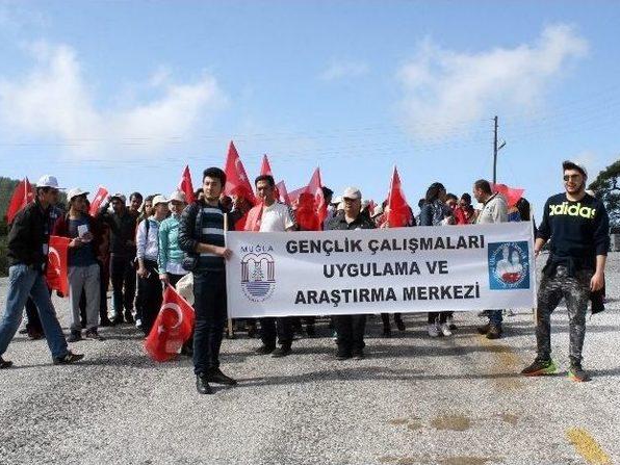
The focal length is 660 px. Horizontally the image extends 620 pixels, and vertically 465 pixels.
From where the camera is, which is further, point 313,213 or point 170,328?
point 313,213

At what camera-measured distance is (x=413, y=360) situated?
7243 millimetres

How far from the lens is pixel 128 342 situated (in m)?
8.88

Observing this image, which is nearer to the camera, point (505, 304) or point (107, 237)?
point (505, 304)

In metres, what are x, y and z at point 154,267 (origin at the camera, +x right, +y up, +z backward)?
(-2.17, -0.49, -9.20)

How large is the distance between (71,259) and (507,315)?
653 cm

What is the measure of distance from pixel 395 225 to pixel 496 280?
8.30ft

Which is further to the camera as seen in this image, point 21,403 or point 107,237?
point 107,237

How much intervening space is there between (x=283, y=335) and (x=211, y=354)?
1.50 m

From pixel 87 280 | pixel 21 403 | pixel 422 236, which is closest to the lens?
pixel 21 403

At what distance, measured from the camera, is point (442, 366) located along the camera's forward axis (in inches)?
271

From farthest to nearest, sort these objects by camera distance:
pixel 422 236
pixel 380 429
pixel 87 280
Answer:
pixel 87 280
pixel 422 236
pixel 380 429

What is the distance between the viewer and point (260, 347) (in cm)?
801

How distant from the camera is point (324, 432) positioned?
16.0 feet

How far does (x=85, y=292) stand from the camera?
30.1 ft

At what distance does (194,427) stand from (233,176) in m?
5.80

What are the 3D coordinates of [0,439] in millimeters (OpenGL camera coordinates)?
(-2318, -1551, -4944)

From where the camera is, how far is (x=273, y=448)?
4603 millimetres

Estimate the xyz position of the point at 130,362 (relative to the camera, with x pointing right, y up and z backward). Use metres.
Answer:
(-2.06, -1.49, -7.55)

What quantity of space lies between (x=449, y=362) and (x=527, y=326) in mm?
2568

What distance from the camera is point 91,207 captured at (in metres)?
11.8

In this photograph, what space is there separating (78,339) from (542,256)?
21298 mm

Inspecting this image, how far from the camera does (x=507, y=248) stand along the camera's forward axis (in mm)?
7014
